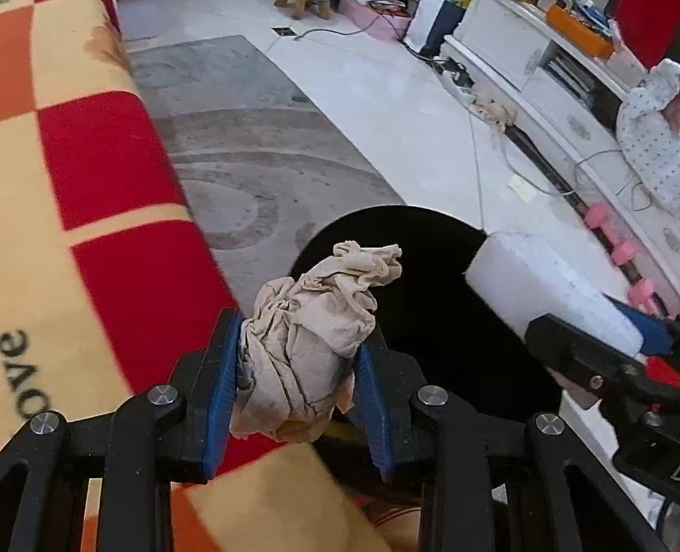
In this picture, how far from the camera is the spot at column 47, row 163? 19.1 centimeters
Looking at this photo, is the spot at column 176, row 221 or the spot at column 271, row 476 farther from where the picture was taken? The spot at column 176, row 221
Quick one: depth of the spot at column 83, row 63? 24.9 centimeters
